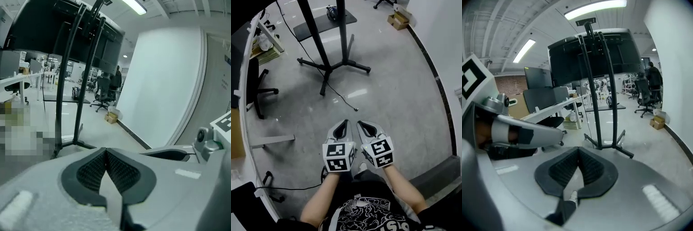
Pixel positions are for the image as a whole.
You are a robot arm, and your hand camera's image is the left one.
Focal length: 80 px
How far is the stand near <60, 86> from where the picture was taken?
The depth is 45.9 centimetres.

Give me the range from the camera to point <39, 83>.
132.9 centimetres or so.

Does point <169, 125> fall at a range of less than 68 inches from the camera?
yes

